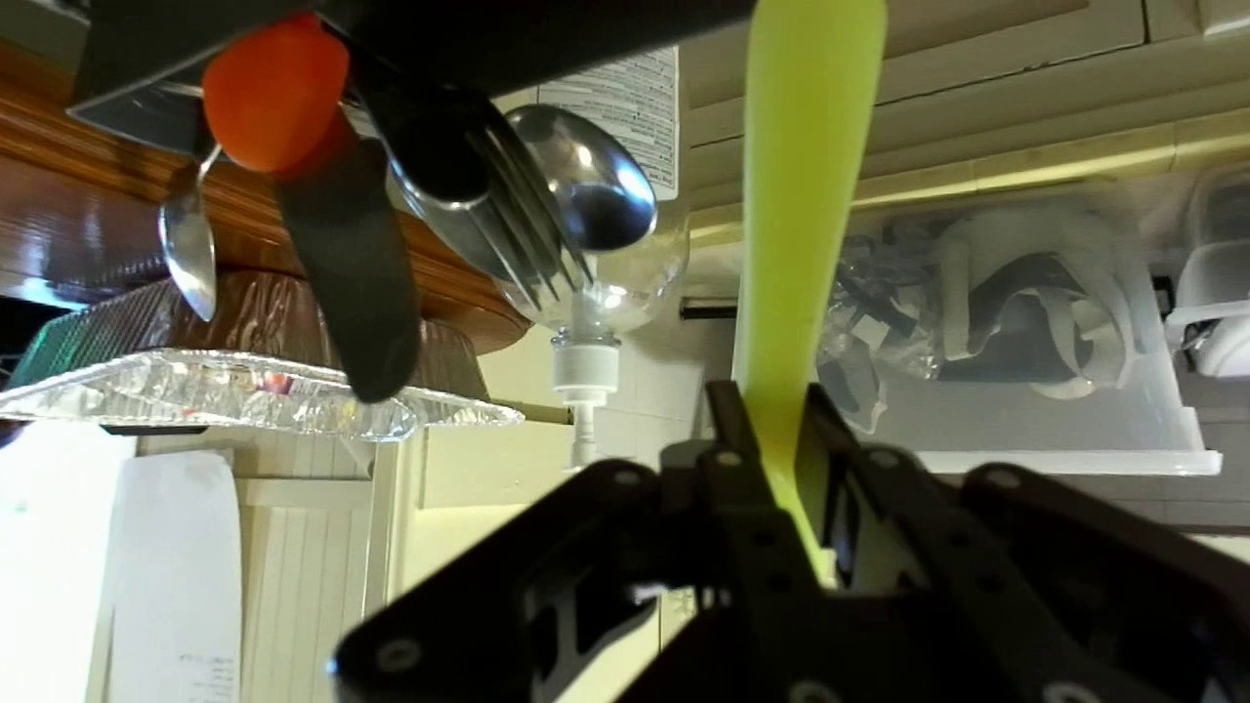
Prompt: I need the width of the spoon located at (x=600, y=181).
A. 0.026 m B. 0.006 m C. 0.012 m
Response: A

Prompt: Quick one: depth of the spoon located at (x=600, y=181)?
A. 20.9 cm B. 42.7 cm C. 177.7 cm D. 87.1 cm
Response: A

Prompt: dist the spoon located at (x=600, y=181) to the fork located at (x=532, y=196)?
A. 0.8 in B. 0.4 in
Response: A

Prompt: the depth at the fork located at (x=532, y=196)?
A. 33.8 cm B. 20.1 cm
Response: B

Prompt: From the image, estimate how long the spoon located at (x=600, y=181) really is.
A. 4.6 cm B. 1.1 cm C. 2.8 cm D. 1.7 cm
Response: A

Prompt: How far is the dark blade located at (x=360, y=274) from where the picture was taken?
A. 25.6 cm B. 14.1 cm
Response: B

